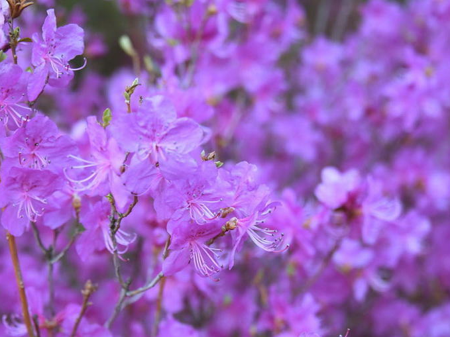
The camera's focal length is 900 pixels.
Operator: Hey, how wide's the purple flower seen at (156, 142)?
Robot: 3.5 centimetres
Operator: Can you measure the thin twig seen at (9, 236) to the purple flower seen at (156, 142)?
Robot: 7.7 centimetres
